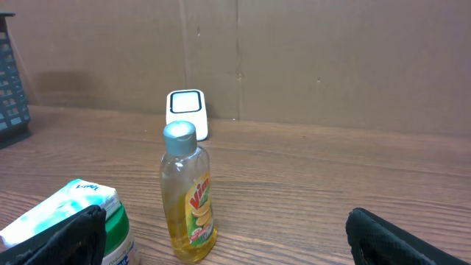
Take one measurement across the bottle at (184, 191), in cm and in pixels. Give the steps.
Actual size ≈ 5.0 cm
Edge pixels: (162, 194), (210, 189)
Size in the image = √((210 - 162)² + (194 - 189)²) = 48 px
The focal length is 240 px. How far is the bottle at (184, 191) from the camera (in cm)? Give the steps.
Distance = focal length × actual size / size in the image = 240 × 5.0 / 48 = 25.0 cm
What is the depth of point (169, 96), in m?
0.58
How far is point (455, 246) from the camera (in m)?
0.28
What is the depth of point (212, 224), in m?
0.28
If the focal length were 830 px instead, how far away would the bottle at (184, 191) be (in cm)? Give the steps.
Distance = focal length × actual size / size in the image = 830 × 5.0 / 48 = 86.5 cm
